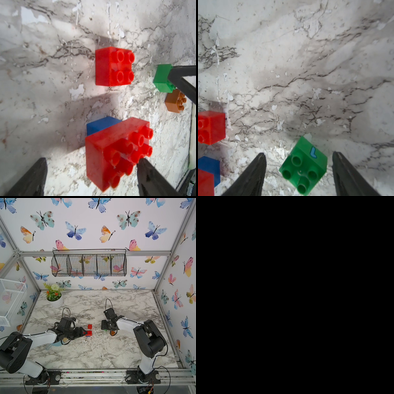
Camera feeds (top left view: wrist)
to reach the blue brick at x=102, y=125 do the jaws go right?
Yep.

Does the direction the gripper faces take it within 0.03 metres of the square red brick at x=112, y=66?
Nope.

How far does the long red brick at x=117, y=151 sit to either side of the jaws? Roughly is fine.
0.02 metres to the right.

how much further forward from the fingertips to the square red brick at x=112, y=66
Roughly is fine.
Looks like 0.04 metres.

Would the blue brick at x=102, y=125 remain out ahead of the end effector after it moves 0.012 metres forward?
Yep.

